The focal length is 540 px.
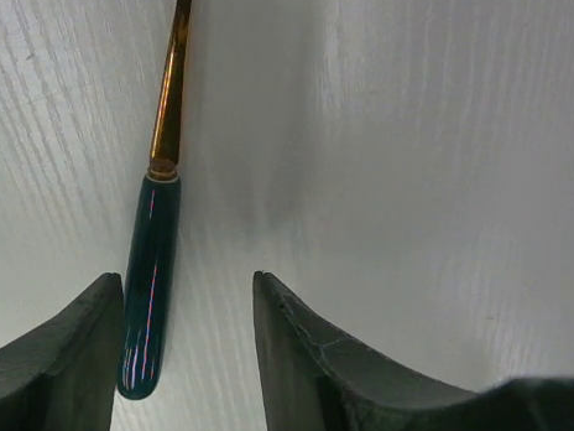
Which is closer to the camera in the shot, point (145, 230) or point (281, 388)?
point (281, 388)

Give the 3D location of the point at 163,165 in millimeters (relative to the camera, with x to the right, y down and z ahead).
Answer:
(-33, -13, 140)

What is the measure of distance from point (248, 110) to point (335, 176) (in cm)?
3.1

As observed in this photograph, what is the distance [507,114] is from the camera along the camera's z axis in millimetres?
150

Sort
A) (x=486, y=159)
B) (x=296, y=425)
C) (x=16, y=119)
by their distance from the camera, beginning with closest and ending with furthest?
(x=296, y=425), (x=16, y=119), (x=486, y=159)

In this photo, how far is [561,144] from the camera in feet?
0.513

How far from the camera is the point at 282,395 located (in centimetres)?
9.6

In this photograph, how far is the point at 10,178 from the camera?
140 mm

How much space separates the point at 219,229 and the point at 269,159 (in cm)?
2.6

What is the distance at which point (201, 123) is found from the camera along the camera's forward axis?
0.140 metres

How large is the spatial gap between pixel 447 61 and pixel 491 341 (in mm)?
98

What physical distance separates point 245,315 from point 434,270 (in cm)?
6.0

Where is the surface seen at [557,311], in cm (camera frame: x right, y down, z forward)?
(8.4, 3.1, 18.7)

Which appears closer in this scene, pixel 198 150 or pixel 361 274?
pixel 198 150

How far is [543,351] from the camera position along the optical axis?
0.196 meters

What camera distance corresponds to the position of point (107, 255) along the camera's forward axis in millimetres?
157

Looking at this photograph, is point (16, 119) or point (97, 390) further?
point (16, 119)

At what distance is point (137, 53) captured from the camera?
0.423ft

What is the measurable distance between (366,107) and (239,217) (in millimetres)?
46

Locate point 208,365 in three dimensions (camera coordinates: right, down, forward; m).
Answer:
(-0.028, 0.052, 0.184)

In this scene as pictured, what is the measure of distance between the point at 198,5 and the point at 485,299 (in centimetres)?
12.5

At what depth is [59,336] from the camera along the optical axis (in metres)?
0.090

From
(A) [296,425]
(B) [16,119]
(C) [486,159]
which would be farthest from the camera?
(C) [486,159]
